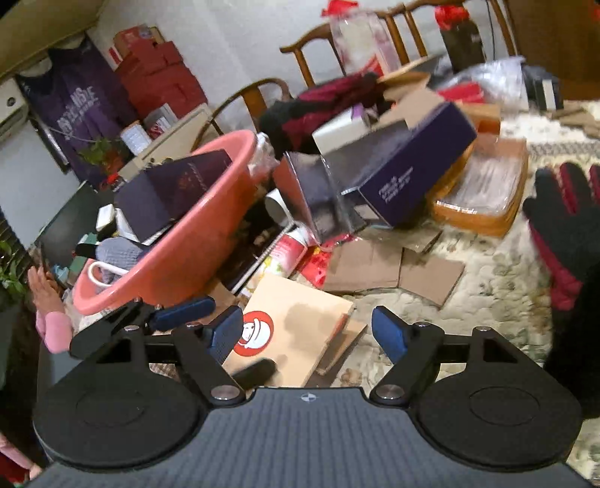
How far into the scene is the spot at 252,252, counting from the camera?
0.31 m
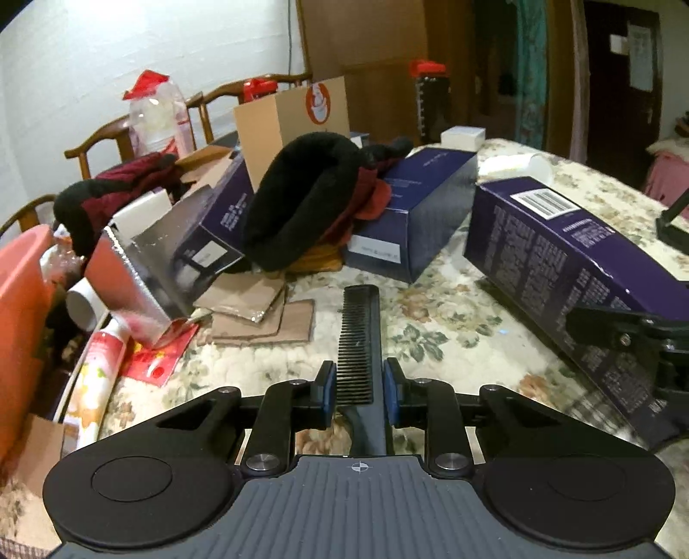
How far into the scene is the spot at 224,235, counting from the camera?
0.22 m
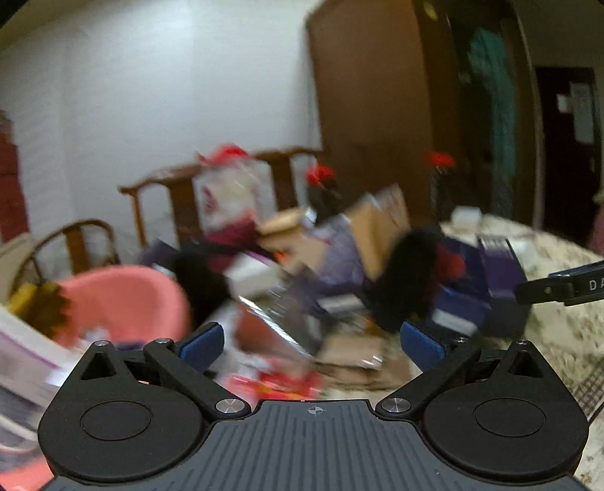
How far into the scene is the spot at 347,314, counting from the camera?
0.31 m
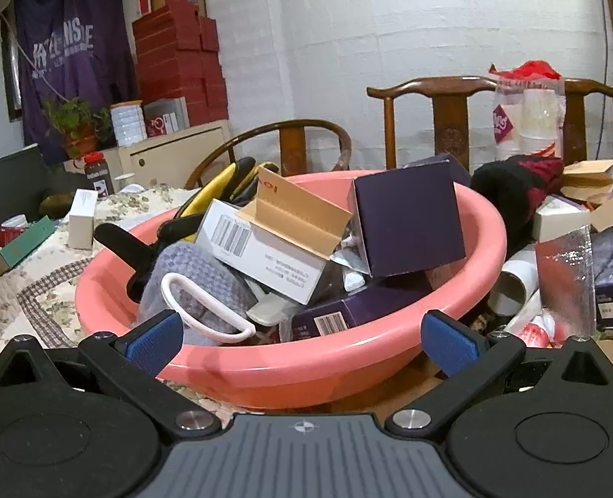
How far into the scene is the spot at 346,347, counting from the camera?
0.16 m
